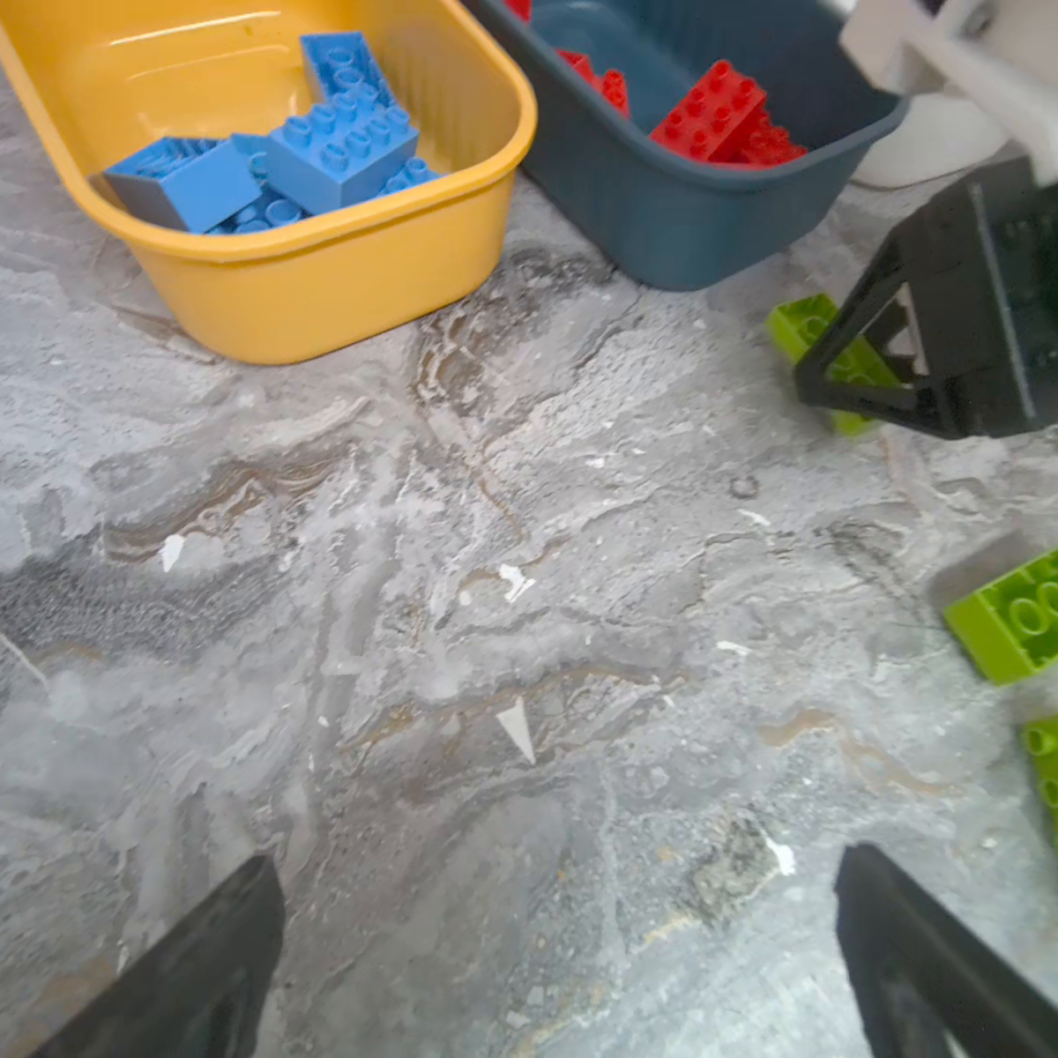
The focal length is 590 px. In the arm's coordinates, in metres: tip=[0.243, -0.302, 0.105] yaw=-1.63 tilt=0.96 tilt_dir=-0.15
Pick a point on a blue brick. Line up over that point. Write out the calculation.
Blue brick: at (339, 152)
Going straight down, the gripper lands at: (515, 887)
Gap right in the image ≈ -0.078 m
Gap up in the image ≈ 0.236 m
Image right, in the arm's axes = (cos(yaw), sin(yaw)) = (cos(-1.63), sin(-1.63)) = (-0.059, -0.998)
Image up, in the arm's axes = (-sin(yaw), cos(yaw)) = (0.998, -0.059)
Move = gap right · image right + gap up · image up = -0.078 · (-0.059, -0.998) + 0.236 · (0.998, -0.059) = (0.240, 0.064) m
Goal = tip + move = (0.243, -0.302) + (0.240, 0.064) = (0.483, -0.238) m
Distance to move = √(0.240² + 0.064²) = 0.248 m
Lined up already (within 0.02 m)? 0.248 ≥ 0.02, so no
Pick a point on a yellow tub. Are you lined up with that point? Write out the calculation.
Yellow tub: at (121, 71)
Going straight down, the gripper lands at: (515, 887)
Gap right in the image ≈ -0.206 m
Gap up in the image ≈ 0.337 m
Image right, in the arm's axes = (cos(yaw), sin(yaw)) = (cos(-1.63), sin(-1.63)) = (-0.059, -0.998)
Image up, in the arm's axes = (-sin(yaw), cos(yaw)) = (0.998, -0.059)
Move = gap right · image right + gap up · image up = -0.206 · (-0.059, -0.998) + 0.337 · (0.998, -0.059) = (0.348, 0.186) m
Goal = tip + move = (0.243, -0.302) + (0.348, 0.186) = (0.591, -0.116) m
Distance to move = √(0.348² + 0.186²) = 0.395 m
Lined up (within 0.02 m)? 0.395 ≥ 0.02, so no
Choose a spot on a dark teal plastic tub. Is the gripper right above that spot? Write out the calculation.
Dark teal plastic tub: at (685, 222)
Going straight down, the gripper lands at: (515, 887)
Gap right in the image ≈ 0.062 m
Gap up in the image ≈ 0.227 m
Image right, in the arm's axes = (cos(yaw), sin(yaw)) = (cos(-1.63), sin(-1.63)) = (-0.059, -0.998)
Image up, in the arm's axes = (-sin(yaw), cos(yaw)) = (0.998, -0.059)
Move = gap right · image right + gap up · image up = 0.062 · (-0.059, -0.998) + 0.227 · (0.998, -0.059) = (0.223, -0.075) m
Goal = tip + move = (0.243, -0.302) + (0.223, -0.075) = (0.466, -0.377) m
Distance to move = √(0.223² + (-0.075)²) = 0.235 m
Lined up (within 0.02 m)? 0.235 ≥ 0.02, so no
